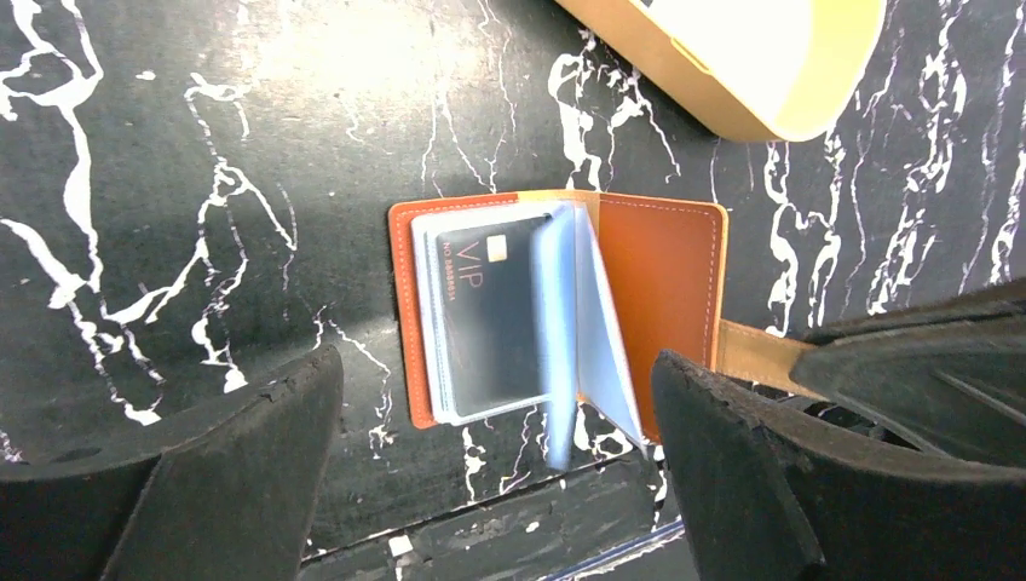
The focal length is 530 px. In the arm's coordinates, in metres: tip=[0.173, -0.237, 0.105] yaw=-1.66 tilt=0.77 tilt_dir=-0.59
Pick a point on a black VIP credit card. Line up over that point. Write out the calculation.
Black VIP credit card: at (485, 251)
Going straight down, the gripper lands at: (412, 294)
Error right in the image ≈ 0.033 m
Error up in the image ≈ 0.018 m
Image right, in the arm's axes = (cos(yaw), sin(yaw)) = (cos(-1.66), sin(-1.66)) = (-0.089, -0.996)
Image up, in the arm's axes = (-sin(yaw), cos(yaw)) = (0.996, -0.089)
Move = error right × image right + error up × image up = 0.033 × (-0.089, -0.996) + 0.018 × (0.996, -0.089) = (0.015, -0.034) m
Goal = tip + move = (0.173, -0.237) + (0.015, -0.034) = (0.188, -0.271) m
Length of the move = √(0.015² + (-0.034)²) = 0.037 m
Already lined up (within 0.02 m)? 0.037 ≥ 0.02, so no
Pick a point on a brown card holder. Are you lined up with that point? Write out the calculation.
Brown card holder: at (661, 235)
Going straight down, the gripper lands at: (412, 294)
Error right in the image ≈ 0.082 m
Error up in the image ≈ 0.028 m
Image right, in the arm's axes = (cos(yaw), sin(yaw)) = (cos(-1.66), sin(-1.66)) = (-0.089, -0.996)
Image up, in the arm's axes = (-sin(yaw), cos(yaw)) = (0.996, -0.089)
Move = error right × image right + error up × image up = 0.082 × (-0.089, -0.996) + 0.028 × (0.996, -0.089) = (0.021, -0.084) m
Goal = tip + move = (0.173, -0.237) + (0.021, -0.084) = (0.194, -0.321) m
Length of the move = √(0.021² + (-0.084)²) = 0.087 m
Lined up (within 0.02 m)? 0.087 ≥ 0.02, so no
